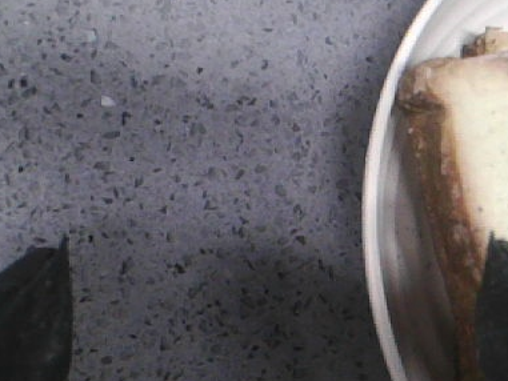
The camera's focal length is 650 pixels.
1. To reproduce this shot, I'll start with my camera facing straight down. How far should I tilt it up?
roughly 17 degrees
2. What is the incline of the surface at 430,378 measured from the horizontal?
roughly 27 degrees
